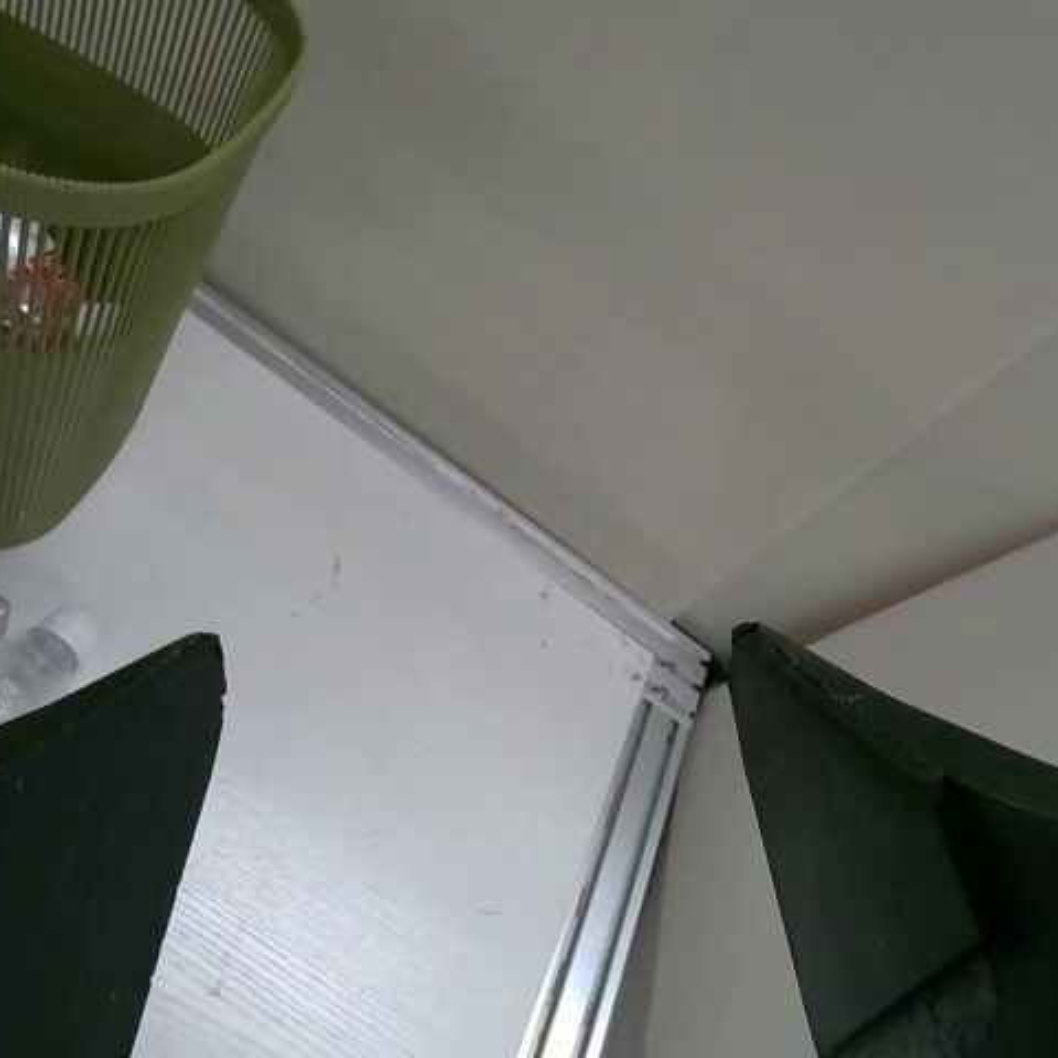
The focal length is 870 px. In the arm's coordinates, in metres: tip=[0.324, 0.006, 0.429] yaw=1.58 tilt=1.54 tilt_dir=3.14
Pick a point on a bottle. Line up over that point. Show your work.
Bottle: pixel (1, 684)
Spot straight below the gripper: (91, 1016)
Offset right in the image: about -0.092 m
Offset up in the image: about 0.157 m
Image right, in the arm's axes = (cos(yaw), sin(yaw)) = (cos(1.58), sin(1.58)) = (-0.009, 1.000)
Image up, in the arm's axes = (-sin(yaw), cos(yaw)) = (-1.000, -0.009)
Move = offset right * image right + offset up * image up = -0.092 * (-0.009, 1.000) + 0.157 * (-1.000, -0.009) = (-0.156, -0.093) m
New position = tip + move = (0.324, 0.006) + (-0.156, -0.093) = (0.168, -0.087) m
Distance to move = sqrt((-0.156)^2 + (-0.093)^2) = 0.182 m
Lined up already (within 0.02 m)? 0.182 >= 0.02, so no
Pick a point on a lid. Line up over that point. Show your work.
Lid: pixel (65, 622)
Spot straight below the gripper: (91, 1016)
Offset right in the image: about -0.070 m
Offset up in the image: about 0.189 m
Image right, in the arm's axes = (cos(yaw), sin(yaw)) = (cos(1.58), sin(1.58)) = (-0.009, 1.000)
Image up, in the arm's axes = (-sin(yaw), cos(yaw)) = (-1.000, -0.009)
Move = offset right * image right + offset up * image up = -0.070 * (-0.009, 1.000) + 0.189 * (-1.000, -0.009) = (-0.188, -0.072) m
New position = tip + move = (0.324, 0.006) + (-0.188, -0.072) = (0.136, -0.066) m
Distance to move = sqrt((-0.188)^2 + (-0.072)^2) = 0.201 m
Lined up already (within 0.02 m)? 0.201 >= 0.02, so no
